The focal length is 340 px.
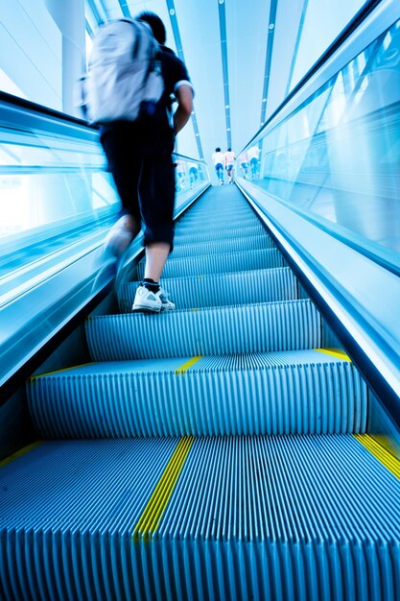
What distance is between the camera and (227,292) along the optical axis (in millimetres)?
2336

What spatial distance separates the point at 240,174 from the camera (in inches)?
538

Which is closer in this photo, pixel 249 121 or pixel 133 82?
pixel 133 82

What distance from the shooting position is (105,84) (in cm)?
171

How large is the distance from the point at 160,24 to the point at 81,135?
3.09 feet

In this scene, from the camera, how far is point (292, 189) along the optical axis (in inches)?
161

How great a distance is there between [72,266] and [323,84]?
6.61 feet

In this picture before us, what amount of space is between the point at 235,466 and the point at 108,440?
54cm

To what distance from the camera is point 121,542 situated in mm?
783

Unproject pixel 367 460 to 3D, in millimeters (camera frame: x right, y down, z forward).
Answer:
(500, 476, 1007)

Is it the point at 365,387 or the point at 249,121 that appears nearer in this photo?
the point at 365,387

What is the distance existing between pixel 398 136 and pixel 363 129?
0.61 m

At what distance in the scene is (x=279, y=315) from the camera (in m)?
1.79

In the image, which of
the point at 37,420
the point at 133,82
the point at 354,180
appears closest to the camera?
the point at 37,420

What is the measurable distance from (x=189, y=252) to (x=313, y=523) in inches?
108

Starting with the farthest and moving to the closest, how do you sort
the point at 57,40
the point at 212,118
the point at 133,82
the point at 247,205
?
the point at 212,118, the point at 57,40, the point at 247,205, the point at 133,82

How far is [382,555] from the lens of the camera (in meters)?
0.71

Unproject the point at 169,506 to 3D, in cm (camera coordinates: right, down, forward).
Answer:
(-8, 53, 88)

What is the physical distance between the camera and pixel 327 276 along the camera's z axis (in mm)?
1648

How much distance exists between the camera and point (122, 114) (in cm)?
172

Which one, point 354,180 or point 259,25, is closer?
point 354,180

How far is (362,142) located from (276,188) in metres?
3.18

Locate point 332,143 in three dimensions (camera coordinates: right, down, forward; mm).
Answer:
(1076, -1275, 2748)
